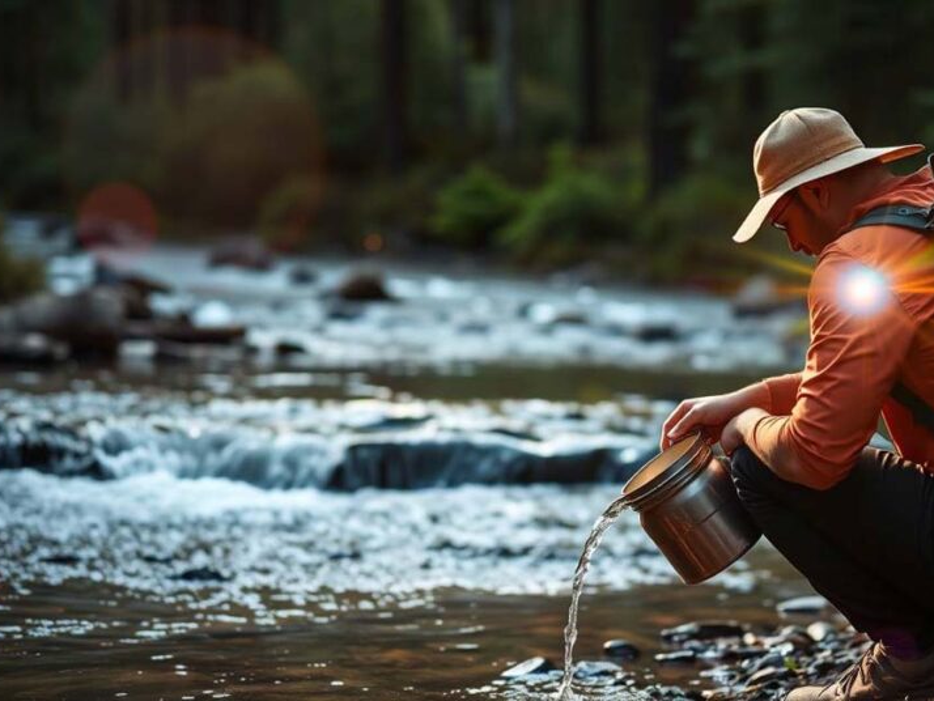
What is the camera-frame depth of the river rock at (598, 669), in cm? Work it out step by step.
Edges: (574, 671), (622, 669)
True size parallel to the image plane ≈ 16.6 cm
Size in the image = √((622 − 574)² + (671 − 669)²) = 48 px
Focal length ≈ 1620 px
Distance = focal length × true size ÷ size in the image = 1620 × 16.6 ÷ 48 = 560.3 cm
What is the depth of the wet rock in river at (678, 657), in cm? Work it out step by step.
Edges: (654, 657), (697, 656)
True size parallel to the image plane ≈ 15.3 cm
Size in the image = √((697 − 654)² + (657 − 656)²) = 43 px
Distance = focal length × true size ÷ size in the image = 1620 × 15.3 ÷ 43 = 576.4 cm
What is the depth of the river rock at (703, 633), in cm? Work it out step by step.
Edges: (660, 635), (744, 627)
True size parallel to the image plane ≈ 32.2 cm
Size in the image = √((744 − 660)² + (635 − 627)²) = 84 px
Distance = focal length × true size ÷ size in the image = 1620 × 32.2 ÷ 84 = 621.0 cm
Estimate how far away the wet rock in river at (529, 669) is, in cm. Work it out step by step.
Edges: (499, 674), (552, 667)
True size parallel to the image plane ≈ 18.4 cm
Size in the image = √((552 − 499)² + (674 − 667)²) = 53 px
Distance = focal length × true size ÷ size in the image = 1620 × 18.4 ÷ 53 = 562.4 cm
